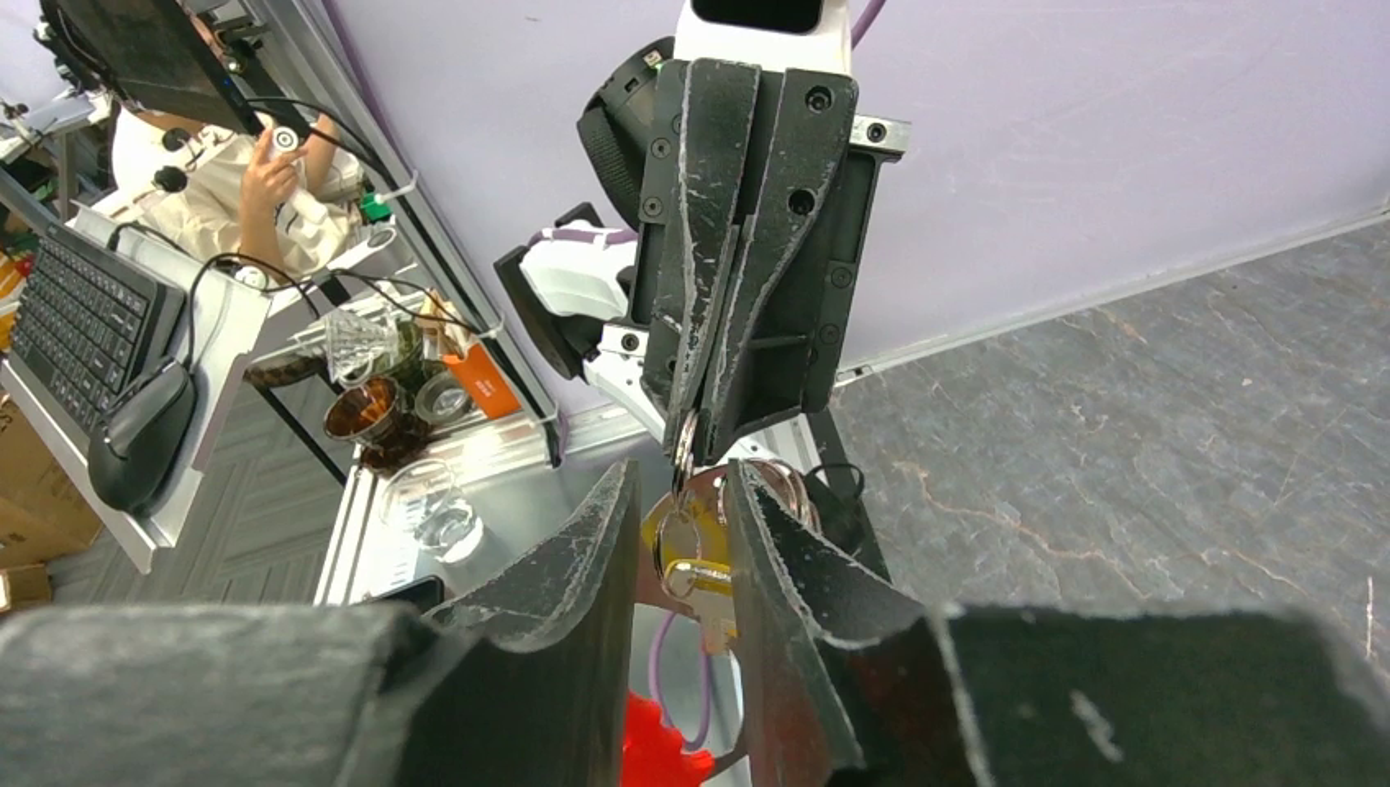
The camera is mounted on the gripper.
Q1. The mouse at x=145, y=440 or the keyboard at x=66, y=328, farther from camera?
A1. The keyboard.

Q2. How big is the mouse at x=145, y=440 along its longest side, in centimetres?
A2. 10.1 centimetres.

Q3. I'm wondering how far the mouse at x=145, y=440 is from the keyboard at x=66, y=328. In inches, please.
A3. 8.7 inches.

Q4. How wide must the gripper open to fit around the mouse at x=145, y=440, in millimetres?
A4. 50 millimetres.

